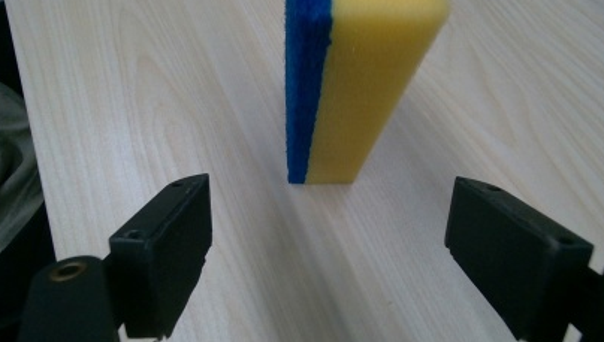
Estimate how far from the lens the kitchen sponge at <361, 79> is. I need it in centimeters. The depth is 9 centimeters.
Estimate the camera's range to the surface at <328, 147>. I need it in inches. I'd estimate 5 inches.
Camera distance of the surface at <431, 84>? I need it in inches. 8 inches or so.
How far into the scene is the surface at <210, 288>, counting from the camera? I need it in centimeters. Maybe 15 centimeters.
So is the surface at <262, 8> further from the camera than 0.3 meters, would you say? nope
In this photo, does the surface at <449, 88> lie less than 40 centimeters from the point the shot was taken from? yep
